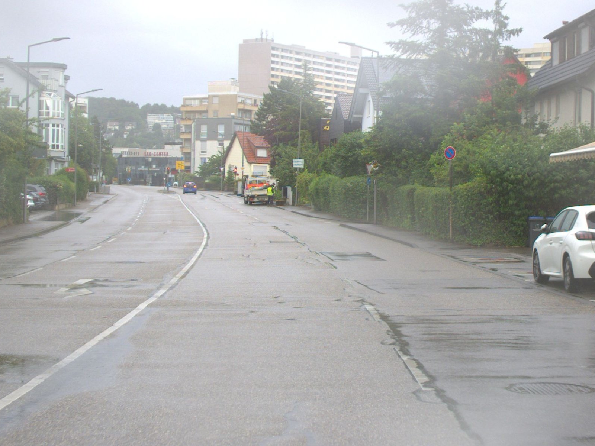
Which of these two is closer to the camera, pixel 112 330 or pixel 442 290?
pixel 112 330

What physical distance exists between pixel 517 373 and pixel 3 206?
41.7 metres

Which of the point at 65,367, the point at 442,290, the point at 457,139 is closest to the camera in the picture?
the point at 65,367

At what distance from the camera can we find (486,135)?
46622 mm

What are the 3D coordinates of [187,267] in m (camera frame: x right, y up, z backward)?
(-2.35, -0.96, -27.41)

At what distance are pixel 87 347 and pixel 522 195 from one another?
1039 inches

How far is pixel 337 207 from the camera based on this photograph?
7908cm

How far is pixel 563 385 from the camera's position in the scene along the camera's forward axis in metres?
10.6

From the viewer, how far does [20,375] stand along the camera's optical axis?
11272mm

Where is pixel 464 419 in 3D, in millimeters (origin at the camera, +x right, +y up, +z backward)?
(1181, -1380, -8992)

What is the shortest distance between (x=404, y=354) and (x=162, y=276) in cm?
1270

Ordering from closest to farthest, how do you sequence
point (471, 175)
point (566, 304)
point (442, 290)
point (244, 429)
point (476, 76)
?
point (244, 429)
point (566, 304)
point (442, 290)
point (471, 175)
point (476, 76)

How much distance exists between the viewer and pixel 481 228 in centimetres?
3902

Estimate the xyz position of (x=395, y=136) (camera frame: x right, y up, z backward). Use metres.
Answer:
(4.34, 3.79, -56.53)

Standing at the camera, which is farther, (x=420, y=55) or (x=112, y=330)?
(x=420, y=55)

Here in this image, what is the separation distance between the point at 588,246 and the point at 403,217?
122ft

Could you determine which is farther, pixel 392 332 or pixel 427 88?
pixel 427 88

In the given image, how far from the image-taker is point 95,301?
1876 centimetres

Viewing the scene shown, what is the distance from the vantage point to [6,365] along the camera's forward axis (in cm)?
1194

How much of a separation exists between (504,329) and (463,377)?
4.02m

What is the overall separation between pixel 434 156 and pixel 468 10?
709 centimetres

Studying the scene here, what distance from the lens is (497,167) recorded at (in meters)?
38.6

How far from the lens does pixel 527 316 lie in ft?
55.0
